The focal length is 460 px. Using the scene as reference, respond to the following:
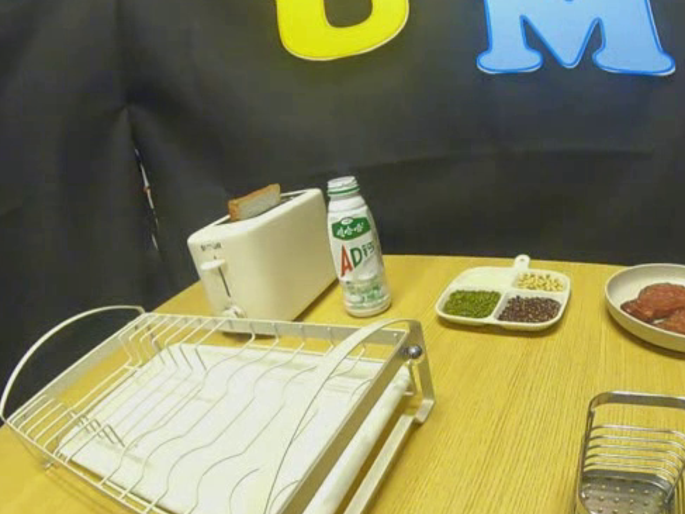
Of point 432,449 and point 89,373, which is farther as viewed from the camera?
point 89,373

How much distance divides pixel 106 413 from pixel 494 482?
0.448 metres

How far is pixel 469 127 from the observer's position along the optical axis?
2.545 ft

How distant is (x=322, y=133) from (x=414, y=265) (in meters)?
0.366

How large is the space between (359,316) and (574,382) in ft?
0.962

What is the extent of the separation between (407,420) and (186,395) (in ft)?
0.886

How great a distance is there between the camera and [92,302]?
3.117ft

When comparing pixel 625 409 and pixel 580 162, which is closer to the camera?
pixel 625 409

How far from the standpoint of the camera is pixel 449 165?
81.1cm

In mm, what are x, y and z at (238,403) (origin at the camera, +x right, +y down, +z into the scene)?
(-110, 161, 437)

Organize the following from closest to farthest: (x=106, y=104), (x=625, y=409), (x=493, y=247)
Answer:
(x=625, y=409), (x=493, y=247), (x=106, y=104)

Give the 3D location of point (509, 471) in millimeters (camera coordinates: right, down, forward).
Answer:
(116, 172, 277)

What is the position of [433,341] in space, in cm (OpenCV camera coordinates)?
(10.1, 10.7, 49.7)

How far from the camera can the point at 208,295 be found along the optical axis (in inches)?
22.68

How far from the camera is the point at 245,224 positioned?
0.562 m

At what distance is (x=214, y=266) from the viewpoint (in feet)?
1.798

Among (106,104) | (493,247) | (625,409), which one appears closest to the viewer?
(625,409)

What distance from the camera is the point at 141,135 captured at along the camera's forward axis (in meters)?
1.008

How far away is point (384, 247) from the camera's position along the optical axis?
0.906m

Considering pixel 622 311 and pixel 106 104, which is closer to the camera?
pixel 622 311

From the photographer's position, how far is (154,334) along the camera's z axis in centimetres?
66.5

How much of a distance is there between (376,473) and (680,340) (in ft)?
1.111

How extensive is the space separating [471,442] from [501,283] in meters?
0.306
